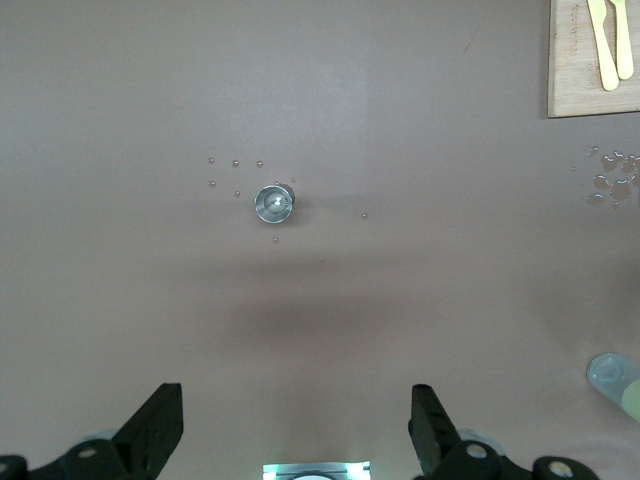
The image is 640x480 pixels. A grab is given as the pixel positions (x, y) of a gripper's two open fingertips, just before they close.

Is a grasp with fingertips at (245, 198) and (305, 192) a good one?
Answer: Yes

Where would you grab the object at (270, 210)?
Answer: [[258, 183], [293, 220]]

